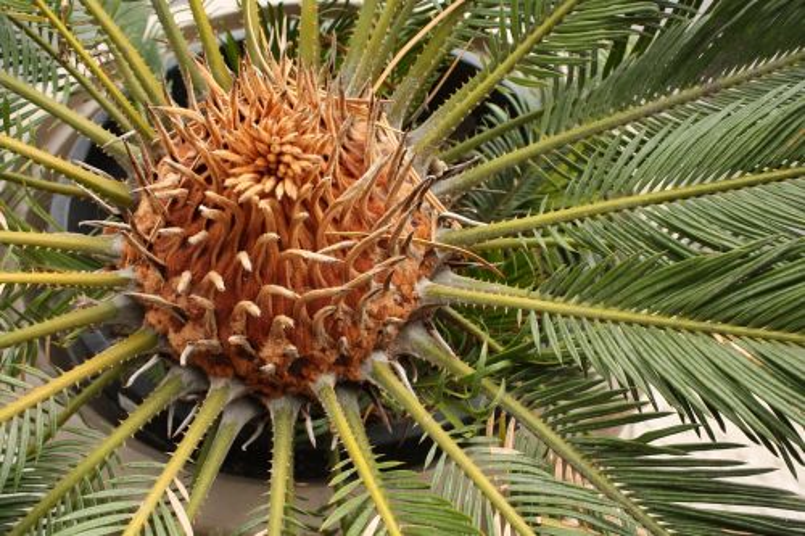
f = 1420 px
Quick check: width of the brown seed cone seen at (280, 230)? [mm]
Looks like 304 millimeters.
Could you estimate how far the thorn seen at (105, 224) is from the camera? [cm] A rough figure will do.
The depth is 134 centimeters.
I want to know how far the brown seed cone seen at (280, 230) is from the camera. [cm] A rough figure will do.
Estimated at 126 centimeters.
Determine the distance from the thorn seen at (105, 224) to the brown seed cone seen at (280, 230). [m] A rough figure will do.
Best guess: 0.19 meters.
